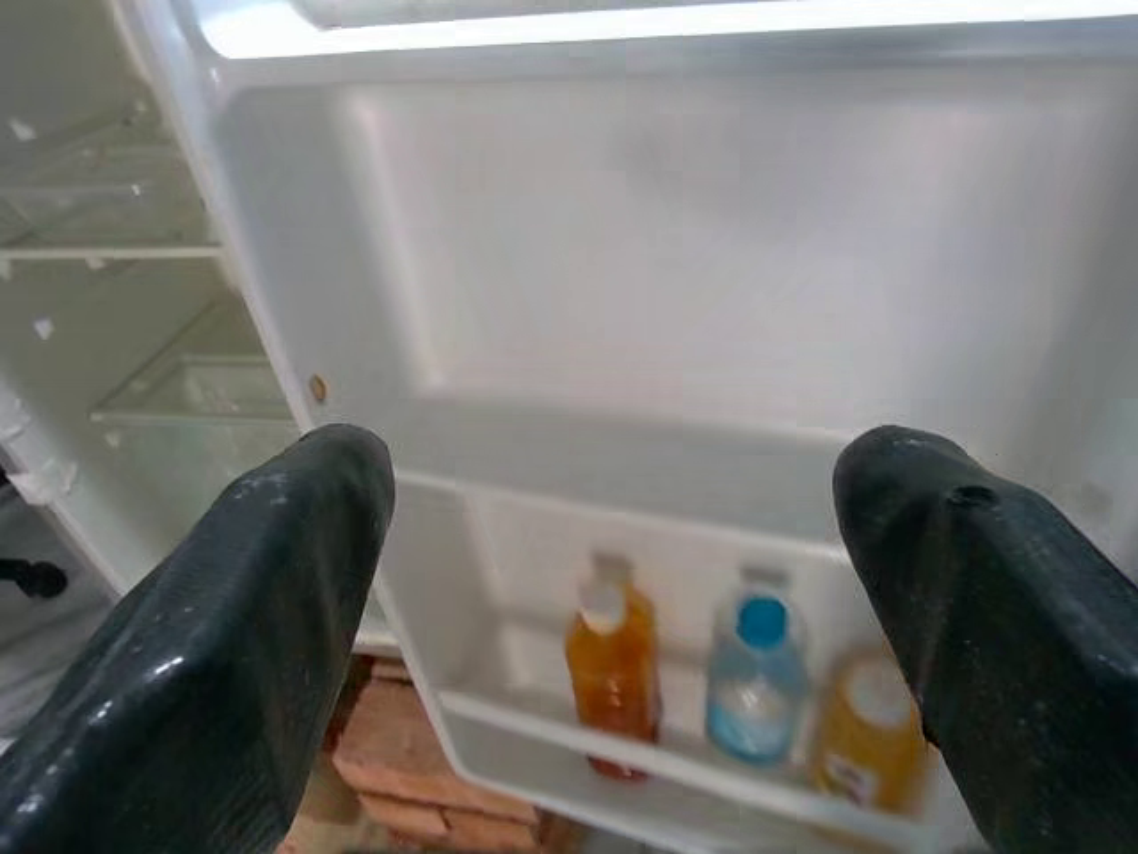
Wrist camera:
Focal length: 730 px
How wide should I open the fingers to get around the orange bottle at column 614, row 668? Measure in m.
Something like 0.060 m.
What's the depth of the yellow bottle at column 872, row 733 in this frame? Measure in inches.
About 16.7 in.
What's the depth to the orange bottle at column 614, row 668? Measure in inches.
Its depth is about 19.1 in.
